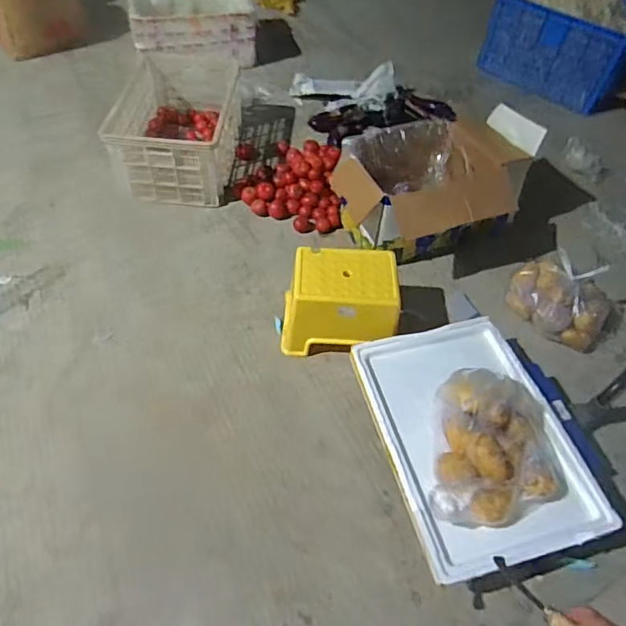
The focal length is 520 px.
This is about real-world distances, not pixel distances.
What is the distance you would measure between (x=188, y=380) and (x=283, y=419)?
306 millimetres

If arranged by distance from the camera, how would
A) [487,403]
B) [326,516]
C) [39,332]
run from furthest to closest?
[39,332]
[326,516]
[487,403]

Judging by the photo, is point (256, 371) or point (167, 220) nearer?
point (256, 371)

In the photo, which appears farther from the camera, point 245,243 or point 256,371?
point 245,243

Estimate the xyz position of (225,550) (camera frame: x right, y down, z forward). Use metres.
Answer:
(-0.210, 0.554, 1.301)

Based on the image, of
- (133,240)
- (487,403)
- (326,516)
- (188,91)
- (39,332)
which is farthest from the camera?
(188,91)

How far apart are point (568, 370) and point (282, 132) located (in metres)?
1.484

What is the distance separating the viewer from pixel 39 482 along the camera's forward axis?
1374 millimetres

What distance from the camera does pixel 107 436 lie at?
1458 millimetres

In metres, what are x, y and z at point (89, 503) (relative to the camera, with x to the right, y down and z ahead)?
(-0.568, 0.474, 1.371)

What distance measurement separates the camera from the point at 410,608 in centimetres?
128.1

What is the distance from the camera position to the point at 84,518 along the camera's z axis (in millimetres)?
1355

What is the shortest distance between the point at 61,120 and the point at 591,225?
2192 mm

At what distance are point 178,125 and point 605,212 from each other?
184.6 centimetres

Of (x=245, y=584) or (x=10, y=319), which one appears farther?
(x=10, y=319)

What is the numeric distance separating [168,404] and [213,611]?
1.701ft

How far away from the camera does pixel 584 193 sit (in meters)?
2.119

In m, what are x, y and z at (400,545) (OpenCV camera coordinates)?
(0.213, 0.558, 1.354)

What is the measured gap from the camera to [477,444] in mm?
1251

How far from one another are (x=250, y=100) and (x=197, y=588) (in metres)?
1.959

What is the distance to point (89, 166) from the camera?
1943 mm

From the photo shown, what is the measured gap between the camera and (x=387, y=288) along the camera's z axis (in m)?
1.448

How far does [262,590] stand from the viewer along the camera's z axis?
127.3 cm
